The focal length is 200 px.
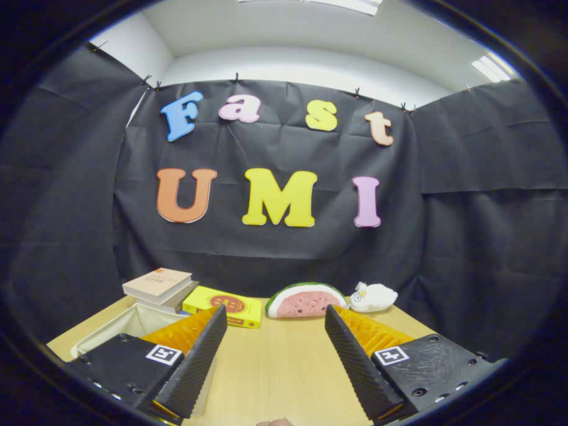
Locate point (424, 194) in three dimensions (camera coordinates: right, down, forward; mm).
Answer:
(923, -152, 1072)

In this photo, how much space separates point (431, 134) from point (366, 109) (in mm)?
506

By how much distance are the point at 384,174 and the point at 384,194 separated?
143 millimetres

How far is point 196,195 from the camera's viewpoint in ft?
3.129

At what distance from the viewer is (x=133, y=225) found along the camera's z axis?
2.813 feet

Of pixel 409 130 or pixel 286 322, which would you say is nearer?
pixel 286 322

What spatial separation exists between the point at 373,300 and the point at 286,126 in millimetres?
1082

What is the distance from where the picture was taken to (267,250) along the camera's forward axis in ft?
3.126

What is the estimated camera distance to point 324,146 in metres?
1.048

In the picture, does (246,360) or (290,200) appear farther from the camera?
(290,200)

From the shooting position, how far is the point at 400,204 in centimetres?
104.7

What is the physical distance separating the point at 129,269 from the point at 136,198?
47.6 centimetres

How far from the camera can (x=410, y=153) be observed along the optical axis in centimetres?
108.8

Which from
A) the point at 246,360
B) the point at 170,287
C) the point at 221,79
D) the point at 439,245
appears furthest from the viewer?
the point at 221,79

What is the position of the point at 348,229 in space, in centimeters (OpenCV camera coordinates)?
(33.4, 9.7, 99.6)

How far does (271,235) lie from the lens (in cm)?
96.5

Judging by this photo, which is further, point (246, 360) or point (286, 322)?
point (286, 322)

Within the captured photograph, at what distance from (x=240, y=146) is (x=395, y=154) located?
0.935 metres

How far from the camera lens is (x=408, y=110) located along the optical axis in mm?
1136

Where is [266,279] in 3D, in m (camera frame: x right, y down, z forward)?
(-0.089, 0.378, 0.936)

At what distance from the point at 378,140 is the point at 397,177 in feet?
0.979

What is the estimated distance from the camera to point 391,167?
3.441ft

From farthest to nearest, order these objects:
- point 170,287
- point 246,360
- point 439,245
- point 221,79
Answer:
1. point 221,79
2. point 439,245
3. point 170,287
4. point 246,360
